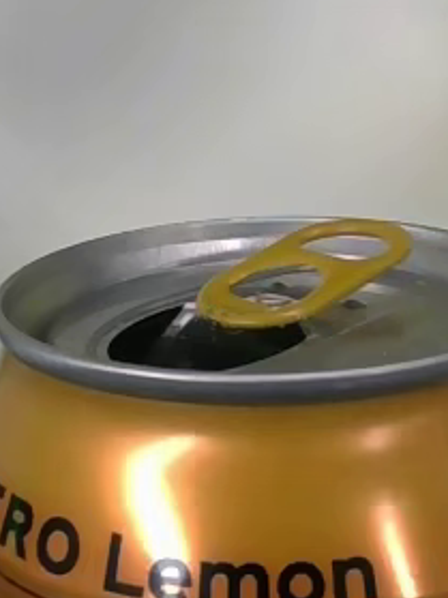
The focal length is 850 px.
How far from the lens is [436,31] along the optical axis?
456 millimetres

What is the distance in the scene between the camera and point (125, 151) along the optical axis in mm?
512

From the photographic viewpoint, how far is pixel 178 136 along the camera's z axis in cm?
50.1

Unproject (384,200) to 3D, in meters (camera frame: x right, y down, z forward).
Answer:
(0.083, -0.050, 0.437)

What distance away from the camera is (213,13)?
51.9cm

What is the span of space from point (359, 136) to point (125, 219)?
0.463ft

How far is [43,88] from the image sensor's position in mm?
552

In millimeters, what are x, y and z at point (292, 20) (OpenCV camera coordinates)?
(40, -158, 495)

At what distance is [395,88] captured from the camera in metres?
0.455

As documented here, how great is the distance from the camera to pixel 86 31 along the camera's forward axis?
21.82 inches

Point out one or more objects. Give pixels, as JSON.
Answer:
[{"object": "can", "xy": [269, 543]}]

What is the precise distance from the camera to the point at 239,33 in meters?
0.508

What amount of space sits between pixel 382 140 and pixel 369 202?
0.035m
